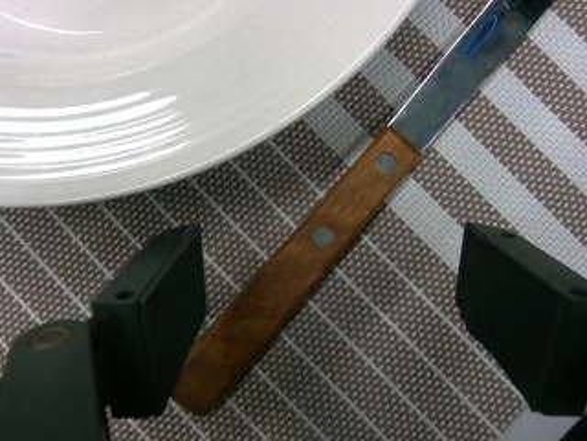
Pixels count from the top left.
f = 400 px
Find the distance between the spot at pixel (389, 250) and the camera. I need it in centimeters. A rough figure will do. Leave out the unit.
13
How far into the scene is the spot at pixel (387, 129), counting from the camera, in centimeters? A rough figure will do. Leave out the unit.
12
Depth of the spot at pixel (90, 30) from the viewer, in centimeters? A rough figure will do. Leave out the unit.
12
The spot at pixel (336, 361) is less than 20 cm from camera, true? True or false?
true
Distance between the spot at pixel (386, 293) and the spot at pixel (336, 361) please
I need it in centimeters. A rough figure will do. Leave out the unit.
3
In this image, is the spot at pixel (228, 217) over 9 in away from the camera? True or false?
false
